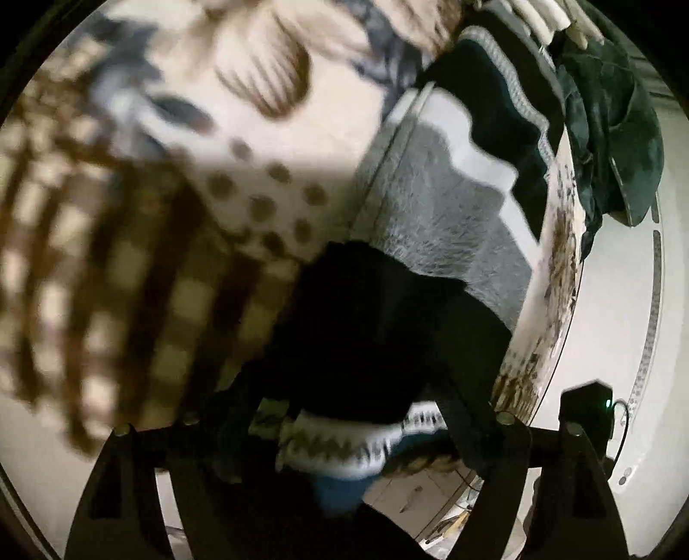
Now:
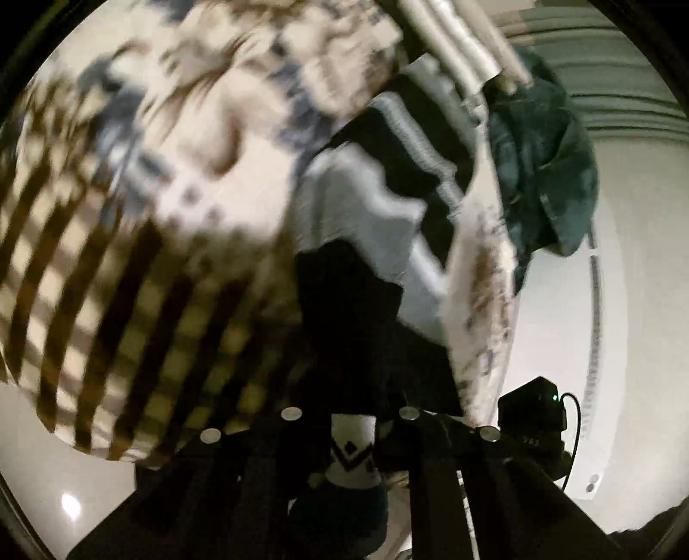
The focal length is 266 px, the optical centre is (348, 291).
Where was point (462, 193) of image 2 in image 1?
[553, 149]
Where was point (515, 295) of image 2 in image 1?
[581, 263]
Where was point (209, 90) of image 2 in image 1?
[253, 13]
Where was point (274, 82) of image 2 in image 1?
[341, 6]
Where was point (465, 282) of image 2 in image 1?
[549, 248]
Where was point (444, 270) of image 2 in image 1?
[538, 237]
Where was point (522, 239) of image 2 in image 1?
[592, 203]
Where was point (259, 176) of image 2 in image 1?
[338, 116]
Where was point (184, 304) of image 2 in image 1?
[243, 300]
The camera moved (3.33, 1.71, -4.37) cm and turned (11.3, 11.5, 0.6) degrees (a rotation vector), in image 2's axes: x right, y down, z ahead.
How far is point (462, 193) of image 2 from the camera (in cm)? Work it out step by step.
Match in image 1: (553, 149)
Lens distortion: too large to triangulate
Depth by eye ~ 33.0 cm
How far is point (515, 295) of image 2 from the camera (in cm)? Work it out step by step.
Match in image 1: (581, 263)
Lens distortion: too large to triangulate
Depth by eye ~ 74.3 cm
